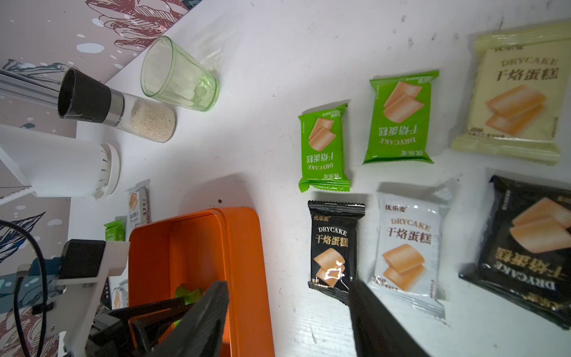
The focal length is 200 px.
Which direction along each gripper axis, and how far, to get the fingertips on the green cookie packet at (401, 110)? Answer in a sentence.
The TCP reaches the green cookie packet at (401, 110) after a tool-frame translation of 3.9 inches right, 2.3 inches up and 4.5 inches forward.
Relative to the gripper, is the black cookie packet at (334, 216) on the left? Reply YES or NO.
NO
Find the left/right offset of the orange tray at (199, 248) relative to the tips of the gripper. Answer in a sentence.
Measured sideways from the fingers, the position of the orange tray at (199, 248) is 5.0 inches left.
